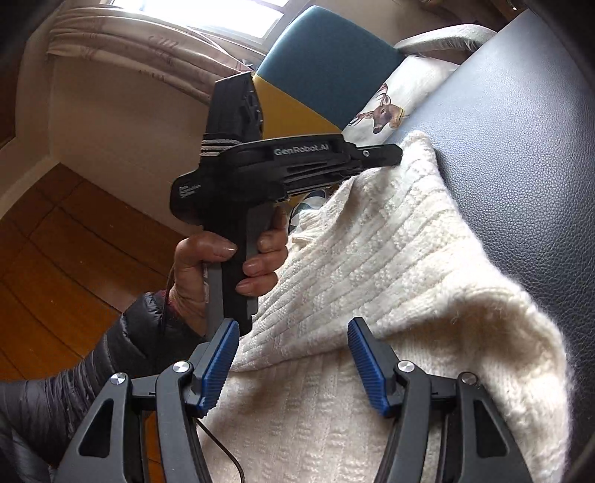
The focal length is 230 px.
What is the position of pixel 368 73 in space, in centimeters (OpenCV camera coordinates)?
(23.8, -58.5, 51.0)

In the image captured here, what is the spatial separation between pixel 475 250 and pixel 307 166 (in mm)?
104

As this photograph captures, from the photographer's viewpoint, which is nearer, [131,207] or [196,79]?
[196,79]

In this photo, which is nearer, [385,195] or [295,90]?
[385,195]

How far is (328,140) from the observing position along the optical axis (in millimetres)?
121

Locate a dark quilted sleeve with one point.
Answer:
[93, 372]

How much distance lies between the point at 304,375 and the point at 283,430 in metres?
0.045

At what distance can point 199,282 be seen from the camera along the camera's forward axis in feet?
0.568

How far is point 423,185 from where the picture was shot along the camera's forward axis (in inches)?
4.84

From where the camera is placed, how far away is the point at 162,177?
123.8cm

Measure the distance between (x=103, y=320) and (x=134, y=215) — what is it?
84.1cm

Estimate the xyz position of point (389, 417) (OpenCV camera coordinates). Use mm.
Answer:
(34, 56, 61)

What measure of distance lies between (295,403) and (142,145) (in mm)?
1530

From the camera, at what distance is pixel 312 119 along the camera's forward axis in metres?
0.673

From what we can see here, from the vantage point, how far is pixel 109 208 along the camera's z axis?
1.287 m

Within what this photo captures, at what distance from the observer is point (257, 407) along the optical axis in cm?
17.2

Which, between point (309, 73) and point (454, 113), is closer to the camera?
point (454, 113)

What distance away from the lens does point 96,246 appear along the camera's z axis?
1.114 m
